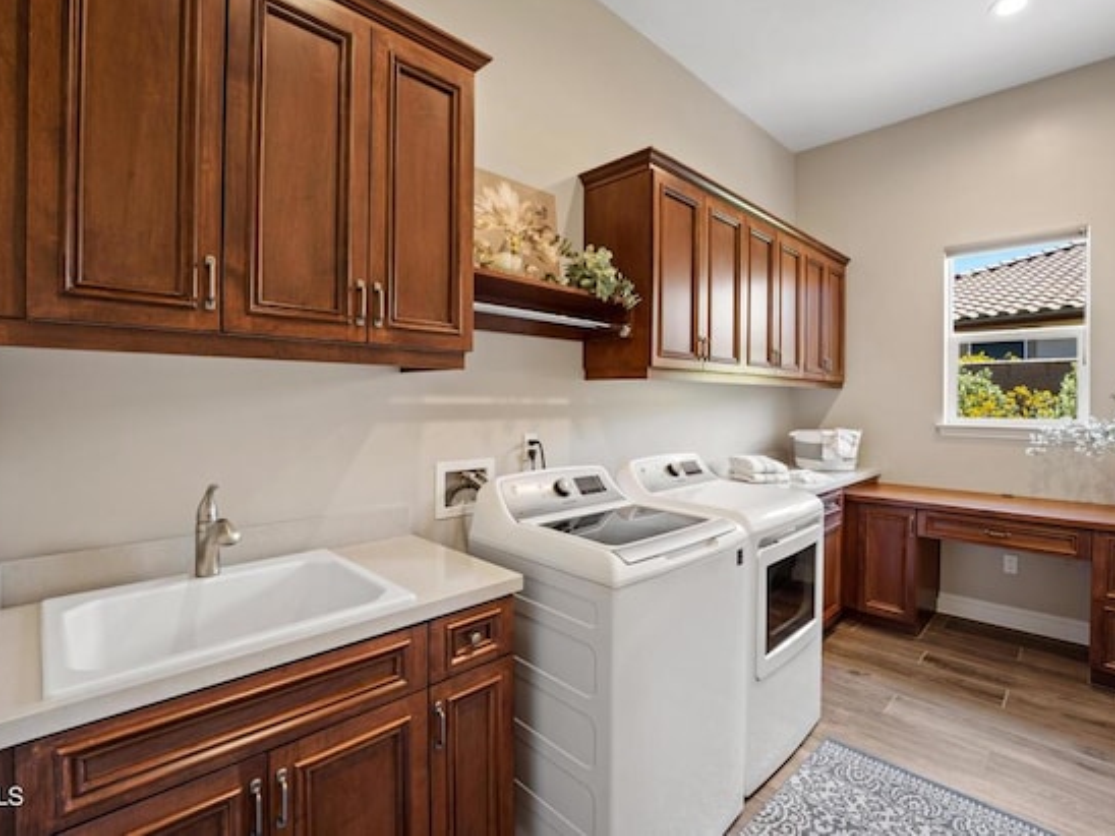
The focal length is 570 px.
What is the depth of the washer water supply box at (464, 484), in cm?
210.4
